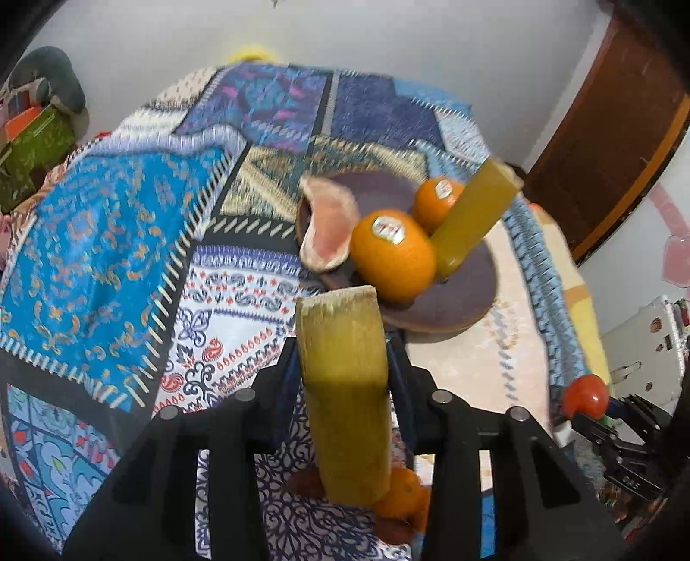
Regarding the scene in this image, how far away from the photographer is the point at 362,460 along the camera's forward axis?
0.097m

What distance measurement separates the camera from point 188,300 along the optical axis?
0.166 meters

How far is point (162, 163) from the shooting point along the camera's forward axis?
21.1 centimetres

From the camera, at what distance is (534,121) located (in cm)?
133.5

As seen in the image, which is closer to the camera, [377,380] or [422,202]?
[377,380]

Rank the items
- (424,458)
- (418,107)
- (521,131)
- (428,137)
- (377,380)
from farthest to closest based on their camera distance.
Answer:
(521,131) → (418,107) → (428,137) → (424,458) → (377,380)

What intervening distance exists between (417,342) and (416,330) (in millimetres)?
32

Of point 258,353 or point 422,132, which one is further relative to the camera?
point 422,132

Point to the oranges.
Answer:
(401,496)

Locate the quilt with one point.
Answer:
(108,241)

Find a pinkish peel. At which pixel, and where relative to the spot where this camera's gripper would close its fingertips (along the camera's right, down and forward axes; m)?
[329, 222], offset (-0.012, -0.075, 0.057)

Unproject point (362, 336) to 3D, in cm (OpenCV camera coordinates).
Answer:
(0.7, 2.4, 10.9)

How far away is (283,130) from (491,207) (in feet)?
0.906

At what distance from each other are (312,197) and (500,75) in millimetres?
1687

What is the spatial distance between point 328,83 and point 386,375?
51.4cm

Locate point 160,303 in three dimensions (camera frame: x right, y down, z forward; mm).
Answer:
(-130, 18, 153)

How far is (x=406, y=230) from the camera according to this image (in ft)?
0.498

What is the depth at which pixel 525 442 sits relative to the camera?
51 mm

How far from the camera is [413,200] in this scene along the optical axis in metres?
0.245

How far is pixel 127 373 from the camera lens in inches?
4.57
